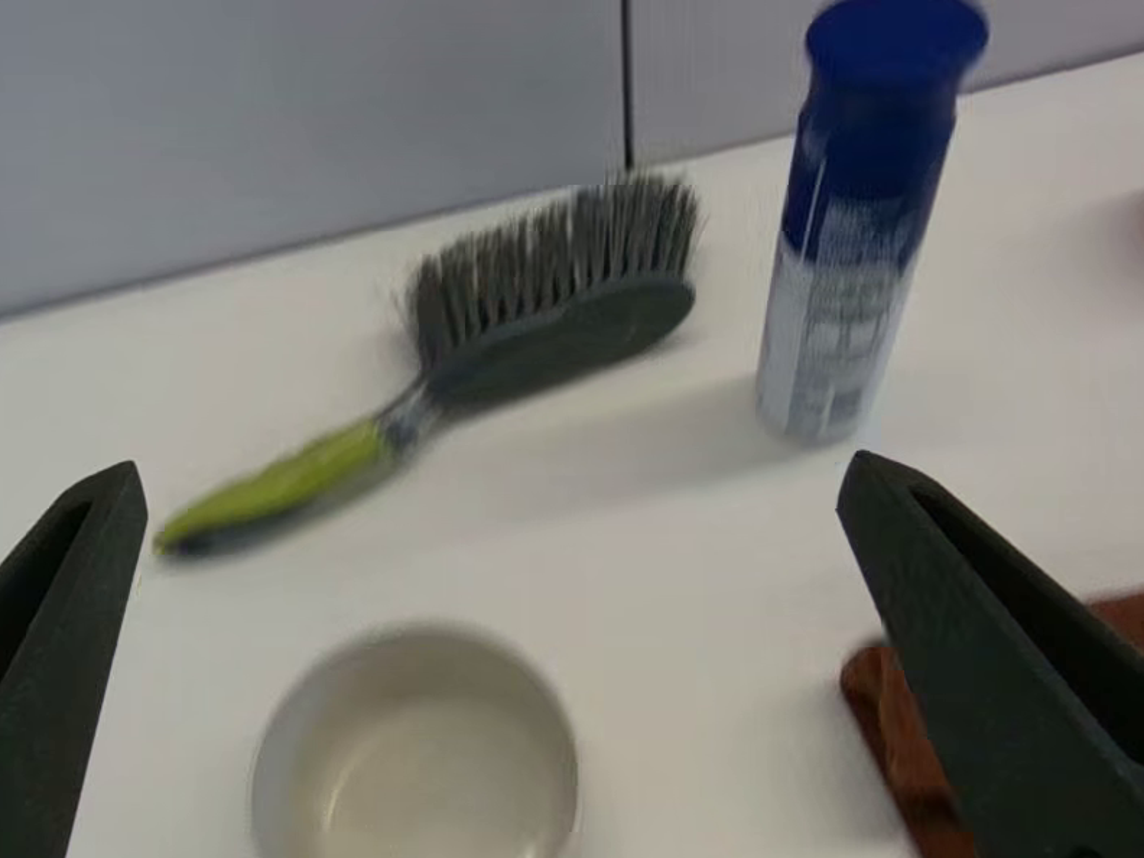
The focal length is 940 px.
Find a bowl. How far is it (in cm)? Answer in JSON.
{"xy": [419, 795], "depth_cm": 35.6}
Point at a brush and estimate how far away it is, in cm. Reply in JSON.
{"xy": [506, 340], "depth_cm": 42.5}
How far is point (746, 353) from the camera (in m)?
0.45
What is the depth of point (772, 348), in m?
0.38
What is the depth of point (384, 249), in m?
0.54
